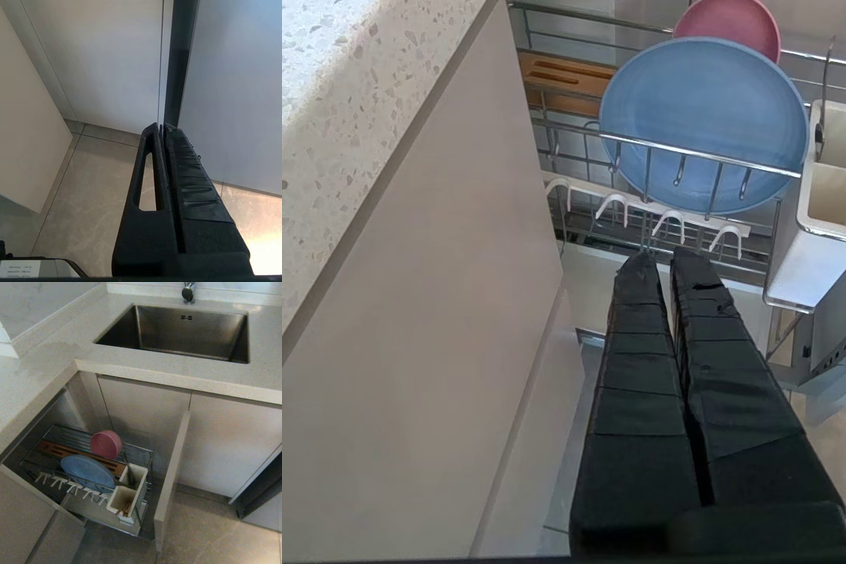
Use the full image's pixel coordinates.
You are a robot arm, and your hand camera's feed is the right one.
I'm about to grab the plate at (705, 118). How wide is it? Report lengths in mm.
199
